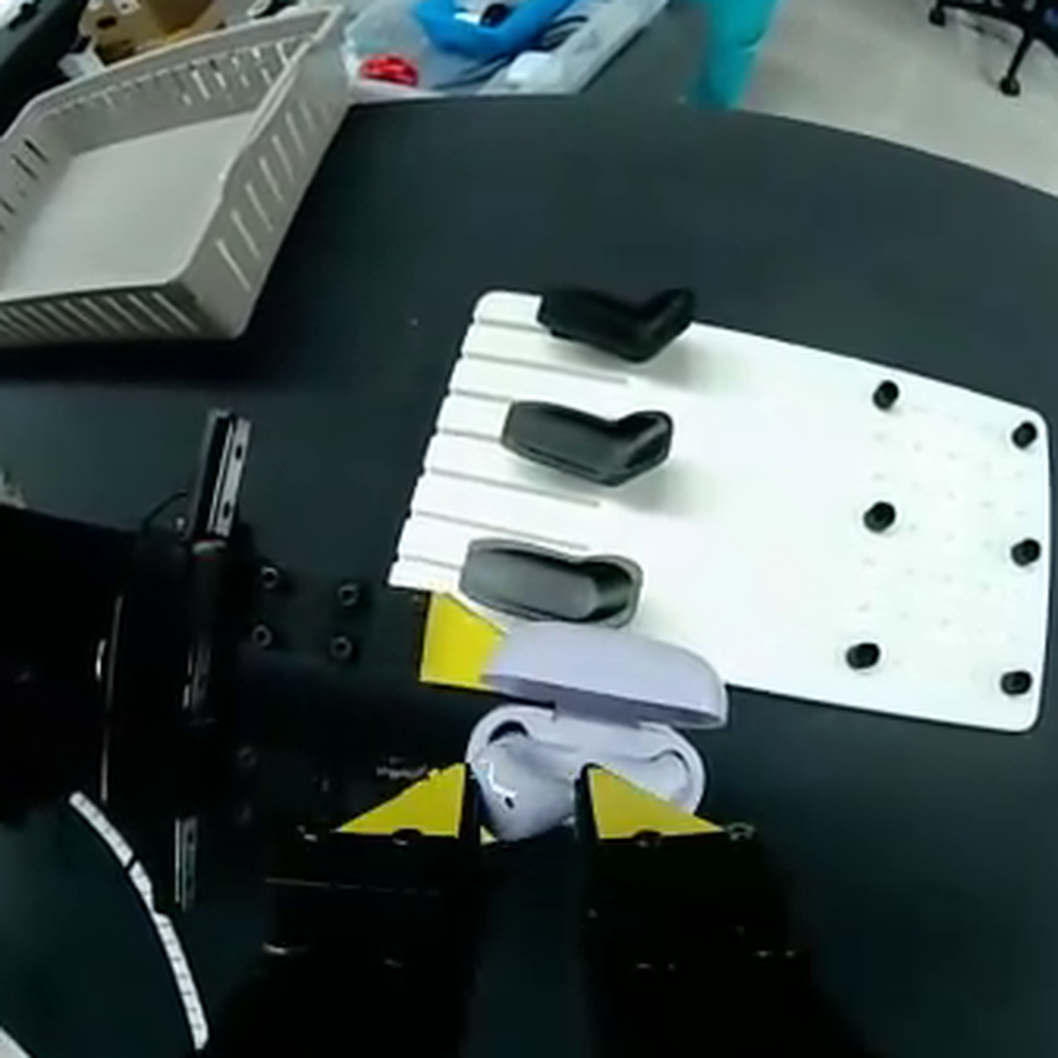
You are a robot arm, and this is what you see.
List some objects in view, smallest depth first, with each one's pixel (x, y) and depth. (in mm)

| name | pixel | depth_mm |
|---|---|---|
| black plastic part | [503, 576] | 247 |
| black plastic part | [623, 450] | 253 |
| white plastic board | [820, 529] | 264 |
| black plastic part | [632, 331] | 271 |

